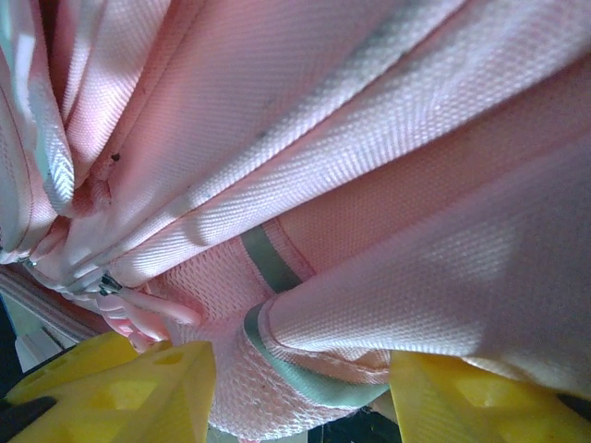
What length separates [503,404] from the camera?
0.063 metres

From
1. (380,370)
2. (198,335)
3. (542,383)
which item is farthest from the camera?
(198,335)

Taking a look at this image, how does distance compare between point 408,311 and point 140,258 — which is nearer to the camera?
point 408,311

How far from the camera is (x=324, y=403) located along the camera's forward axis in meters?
0.096

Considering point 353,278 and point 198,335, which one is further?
point 198,335

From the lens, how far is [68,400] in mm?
63

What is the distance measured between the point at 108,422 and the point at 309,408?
57 millimetres

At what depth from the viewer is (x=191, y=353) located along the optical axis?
0.267 feet

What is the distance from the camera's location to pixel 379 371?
0.311ft

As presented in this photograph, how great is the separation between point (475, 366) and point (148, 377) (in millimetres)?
66

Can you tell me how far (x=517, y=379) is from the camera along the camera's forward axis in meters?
0.067

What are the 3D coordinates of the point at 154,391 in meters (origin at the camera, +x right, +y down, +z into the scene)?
(-0.026, 0.031, 0.066)

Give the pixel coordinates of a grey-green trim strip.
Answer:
(278, 268)

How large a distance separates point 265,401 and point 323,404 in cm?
1.8

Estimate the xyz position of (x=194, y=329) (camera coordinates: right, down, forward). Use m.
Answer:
(-0.034, 0.035, 0.119)

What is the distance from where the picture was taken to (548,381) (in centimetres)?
6.2

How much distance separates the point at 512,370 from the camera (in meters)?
0.065

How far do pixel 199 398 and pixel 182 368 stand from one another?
0.038ft
